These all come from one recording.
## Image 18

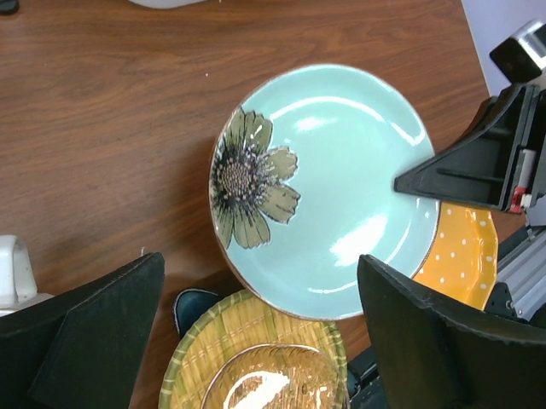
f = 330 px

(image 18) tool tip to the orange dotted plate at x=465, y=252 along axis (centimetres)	15.2
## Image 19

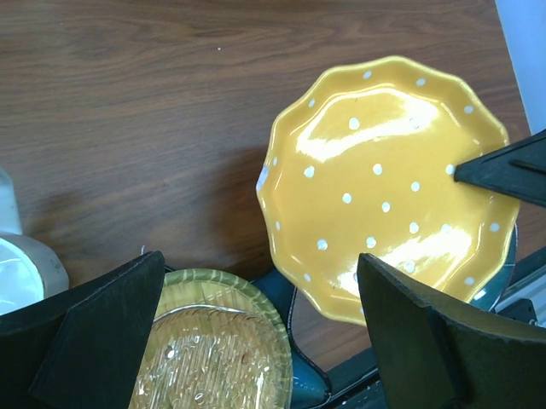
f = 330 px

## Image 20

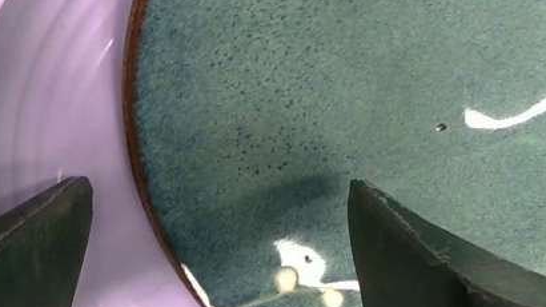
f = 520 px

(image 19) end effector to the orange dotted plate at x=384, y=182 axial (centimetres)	9.9
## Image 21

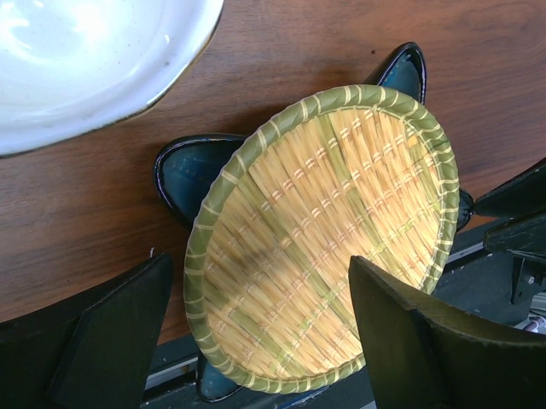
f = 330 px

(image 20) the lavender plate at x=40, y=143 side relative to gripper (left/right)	left
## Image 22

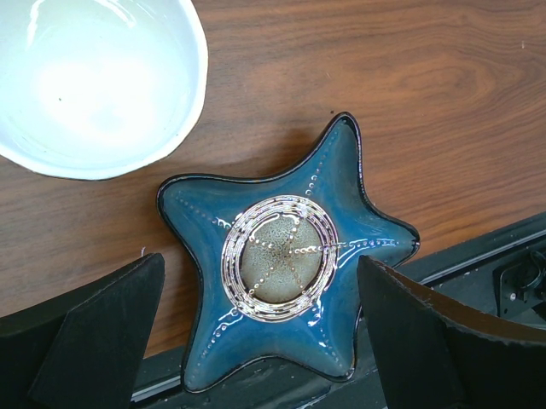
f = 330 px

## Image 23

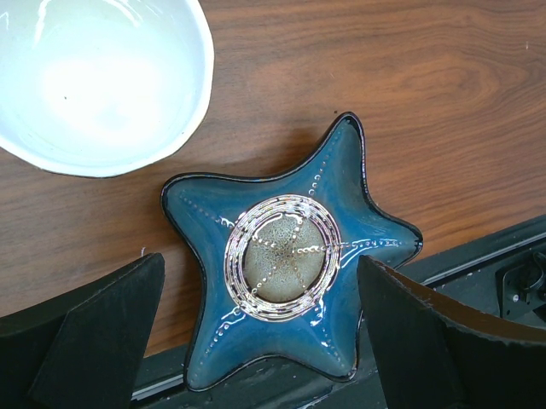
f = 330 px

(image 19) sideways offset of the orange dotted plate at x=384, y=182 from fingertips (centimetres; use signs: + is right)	+8.8
